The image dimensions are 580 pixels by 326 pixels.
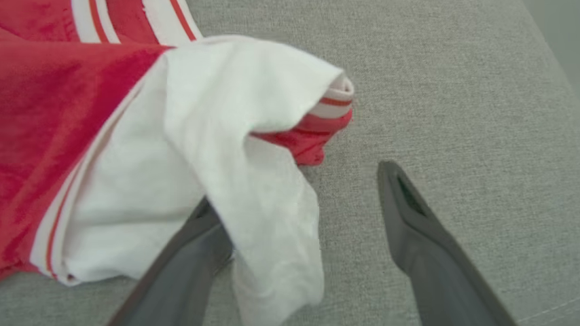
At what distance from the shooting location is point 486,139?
7.36 inches

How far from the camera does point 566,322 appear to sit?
0.577 feet

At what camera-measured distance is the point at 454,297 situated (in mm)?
65

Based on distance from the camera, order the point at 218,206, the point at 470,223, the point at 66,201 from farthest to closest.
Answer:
the point at 470,223 > the point at 66,201 > the point at 218,206

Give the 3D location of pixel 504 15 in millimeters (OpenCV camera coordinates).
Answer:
(160, -110, 237)

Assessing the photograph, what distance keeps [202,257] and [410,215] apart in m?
0.050

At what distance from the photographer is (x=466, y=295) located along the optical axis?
0.064 metres

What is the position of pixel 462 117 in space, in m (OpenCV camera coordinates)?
(0.099, -0.026, 0.189)

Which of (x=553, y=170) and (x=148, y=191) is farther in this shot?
(x=553, y=170)

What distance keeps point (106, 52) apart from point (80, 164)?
4.1 cm

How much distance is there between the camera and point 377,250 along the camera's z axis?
158mm

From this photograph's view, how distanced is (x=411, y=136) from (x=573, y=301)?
0.124 metres

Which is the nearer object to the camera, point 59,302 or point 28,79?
point 28,79

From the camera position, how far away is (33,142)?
0.408 ft

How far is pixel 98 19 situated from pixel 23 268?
11.3 cm

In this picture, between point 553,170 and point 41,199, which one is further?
point 553,170

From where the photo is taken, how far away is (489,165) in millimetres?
182

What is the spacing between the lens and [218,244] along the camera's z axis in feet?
0.273

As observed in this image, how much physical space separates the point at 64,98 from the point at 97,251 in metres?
0.056

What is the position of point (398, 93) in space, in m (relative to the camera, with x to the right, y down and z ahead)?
(0.061, -0.039, 0.186)

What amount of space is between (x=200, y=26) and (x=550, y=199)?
217 mm

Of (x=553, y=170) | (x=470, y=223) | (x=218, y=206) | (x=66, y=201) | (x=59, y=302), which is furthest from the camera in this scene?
(x=553, y=170)

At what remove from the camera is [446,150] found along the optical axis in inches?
7.07
